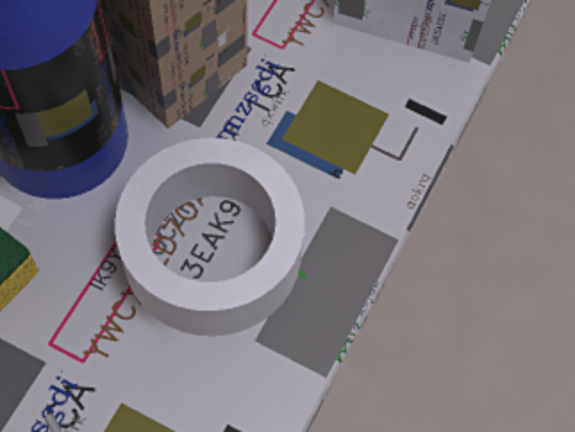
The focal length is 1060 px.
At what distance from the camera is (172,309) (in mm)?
611

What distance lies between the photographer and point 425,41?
2.369ft

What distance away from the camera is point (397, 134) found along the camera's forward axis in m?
0.704

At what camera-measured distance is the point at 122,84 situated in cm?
71.0

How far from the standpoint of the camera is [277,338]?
25.40 inches
